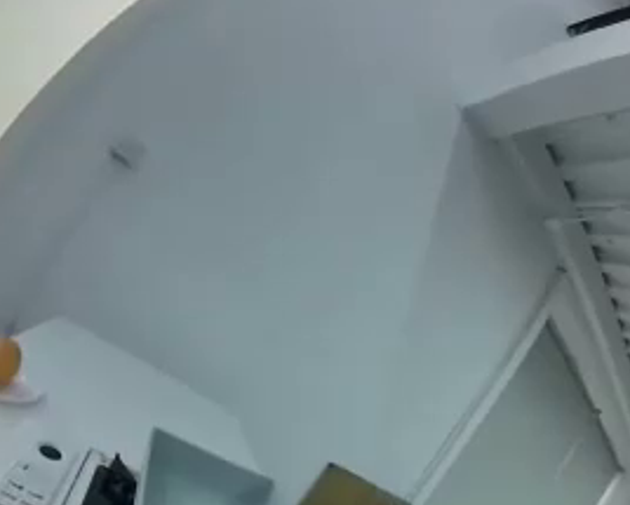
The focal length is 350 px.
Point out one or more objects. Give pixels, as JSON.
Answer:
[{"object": "saucer", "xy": [10, 393]}]

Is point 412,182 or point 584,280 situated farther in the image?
point 584,280

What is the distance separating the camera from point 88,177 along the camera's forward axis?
115.2cm

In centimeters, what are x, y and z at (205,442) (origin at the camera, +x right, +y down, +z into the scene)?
(-27.0, 42.0, 73.5)

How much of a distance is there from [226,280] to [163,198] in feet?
1.142

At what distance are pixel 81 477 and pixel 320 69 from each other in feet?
4.878

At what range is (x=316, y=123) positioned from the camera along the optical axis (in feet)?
4.626

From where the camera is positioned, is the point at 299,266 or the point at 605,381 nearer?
the point at 299,266

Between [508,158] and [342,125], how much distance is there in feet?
2.920

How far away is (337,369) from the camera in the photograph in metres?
1.398

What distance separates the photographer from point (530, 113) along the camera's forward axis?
139.4 cm

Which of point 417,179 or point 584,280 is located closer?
point 417,179

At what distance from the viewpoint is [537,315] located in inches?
71.88

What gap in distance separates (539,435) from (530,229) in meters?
1.727

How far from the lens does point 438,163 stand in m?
1.594

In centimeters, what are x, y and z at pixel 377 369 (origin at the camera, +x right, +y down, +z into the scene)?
(26.6, 50.0, 146.3)

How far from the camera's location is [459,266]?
162.9 cm

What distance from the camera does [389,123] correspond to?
4.968ft
